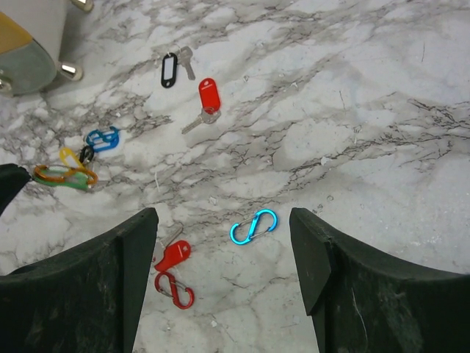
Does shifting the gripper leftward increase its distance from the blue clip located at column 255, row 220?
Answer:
Yes
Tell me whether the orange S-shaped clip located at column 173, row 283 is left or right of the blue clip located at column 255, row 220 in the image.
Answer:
left
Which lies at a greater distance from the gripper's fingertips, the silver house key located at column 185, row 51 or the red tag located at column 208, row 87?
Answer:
silver house key
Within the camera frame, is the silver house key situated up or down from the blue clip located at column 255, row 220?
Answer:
up
